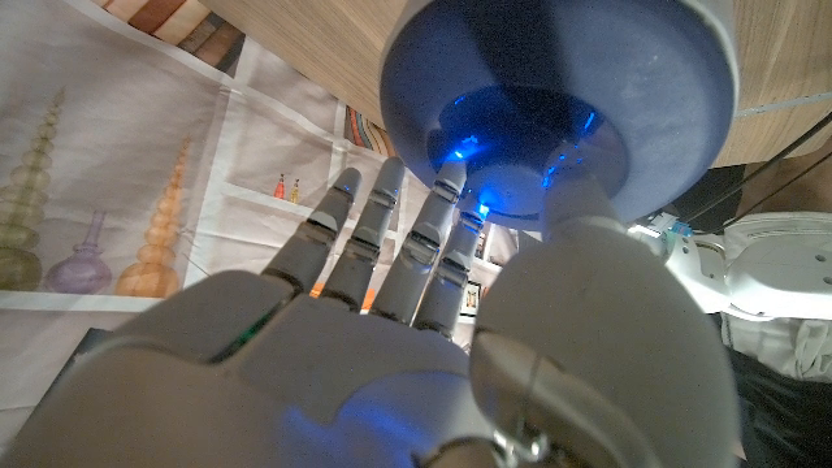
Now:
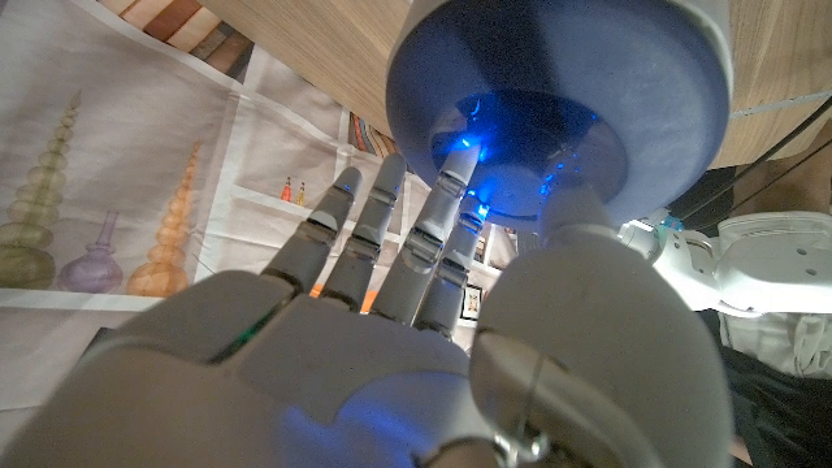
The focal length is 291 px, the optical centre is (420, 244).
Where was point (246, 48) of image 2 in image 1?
[236, 40]
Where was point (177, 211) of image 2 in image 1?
[166, 210]
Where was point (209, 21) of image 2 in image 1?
[198, 12]
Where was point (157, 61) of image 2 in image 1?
[144, 55]
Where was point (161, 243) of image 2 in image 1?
[150, 243]
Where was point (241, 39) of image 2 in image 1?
[231, 30]
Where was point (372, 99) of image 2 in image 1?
[368, 93]
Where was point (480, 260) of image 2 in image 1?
[480, 256]
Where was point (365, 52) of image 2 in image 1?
[360, 45]
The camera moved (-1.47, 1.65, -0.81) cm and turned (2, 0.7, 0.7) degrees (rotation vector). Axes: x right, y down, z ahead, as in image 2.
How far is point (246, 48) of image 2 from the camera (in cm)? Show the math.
Match in image 1: (236, 40)
Lens distortion: small, but non-square pixels can throw off triangulation
Depth by eye ≈ 46.8 cm
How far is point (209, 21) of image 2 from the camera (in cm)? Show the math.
Match in image 1: (198, 12)
Lens distortion: small, but non-square pixels can throw off triangulation
Depth by eye ≈ 43.5 cm
